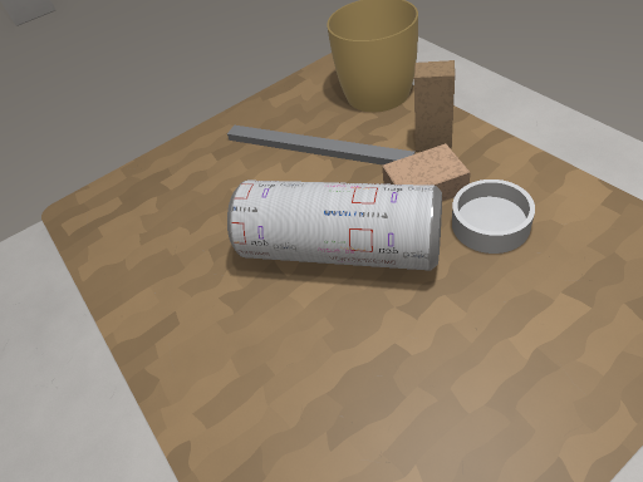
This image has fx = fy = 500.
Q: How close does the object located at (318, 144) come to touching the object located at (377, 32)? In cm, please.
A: 4.9 centimetres
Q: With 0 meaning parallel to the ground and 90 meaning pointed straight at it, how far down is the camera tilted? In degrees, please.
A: 48 degrees
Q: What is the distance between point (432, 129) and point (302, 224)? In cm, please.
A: 14.5 centimetres
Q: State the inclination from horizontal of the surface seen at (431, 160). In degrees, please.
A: 0 degrees
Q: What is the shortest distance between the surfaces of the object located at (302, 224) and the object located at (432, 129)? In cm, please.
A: 7.8 centimetres
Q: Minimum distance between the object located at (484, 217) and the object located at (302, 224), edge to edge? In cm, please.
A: 0.8 centimetres
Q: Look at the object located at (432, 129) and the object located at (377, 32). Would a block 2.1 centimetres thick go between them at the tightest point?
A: Yep
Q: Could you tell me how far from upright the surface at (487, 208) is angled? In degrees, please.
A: 90 degrees
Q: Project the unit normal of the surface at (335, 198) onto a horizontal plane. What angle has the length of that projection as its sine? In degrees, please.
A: 7 degrees
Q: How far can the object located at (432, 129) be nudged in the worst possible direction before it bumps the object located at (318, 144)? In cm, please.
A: 0.8 centimetres
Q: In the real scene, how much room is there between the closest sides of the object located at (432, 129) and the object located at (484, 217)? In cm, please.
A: 5.6 centimetres
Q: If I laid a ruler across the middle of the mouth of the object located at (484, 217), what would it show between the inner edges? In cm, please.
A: 4.5 centimetres
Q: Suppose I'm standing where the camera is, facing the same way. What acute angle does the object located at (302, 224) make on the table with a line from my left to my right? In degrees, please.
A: 12 degrees
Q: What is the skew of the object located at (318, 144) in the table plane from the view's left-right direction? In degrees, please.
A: 24 degrees
